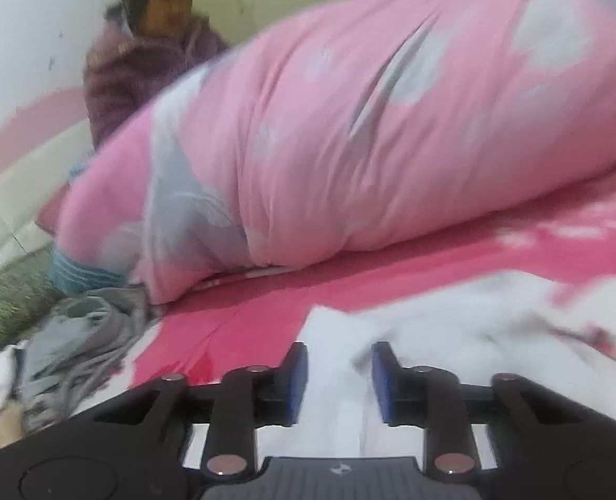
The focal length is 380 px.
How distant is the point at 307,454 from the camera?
267mm

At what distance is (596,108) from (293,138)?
30.7cm

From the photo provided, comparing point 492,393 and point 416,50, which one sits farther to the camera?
point 416,50

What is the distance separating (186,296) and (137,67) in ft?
1.779

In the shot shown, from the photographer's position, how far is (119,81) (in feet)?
2.431

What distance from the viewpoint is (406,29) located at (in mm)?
371

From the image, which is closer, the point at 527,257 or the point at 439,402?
the point at 439,402

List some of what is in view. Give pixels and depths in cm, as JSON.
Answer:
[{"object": "white garment", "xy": [475, 324], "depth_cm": 30.0}, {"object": "person", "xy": [152, 53], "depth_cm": 74.8}]

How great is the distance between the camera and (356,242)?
421 millimetres

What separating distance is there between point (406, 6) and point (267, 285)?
40.2cm

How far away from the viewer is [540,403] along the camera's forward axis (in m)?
0.067

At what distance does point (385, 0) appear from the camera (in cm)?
43.8

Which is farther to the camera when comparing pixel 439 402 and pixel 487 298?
pixel 487 298

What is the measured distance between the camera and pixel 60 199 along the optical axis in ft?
3.379

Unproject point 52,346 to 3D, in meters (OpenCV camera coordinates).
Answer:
(-0.407, 0.148, 0.507)

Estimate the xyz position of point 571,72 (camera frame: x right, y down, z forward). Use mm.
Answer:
(244, -172, 279)

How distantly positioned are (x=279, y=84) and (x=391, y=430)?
1.174ft

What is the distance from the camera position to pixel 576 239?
31.4 cm
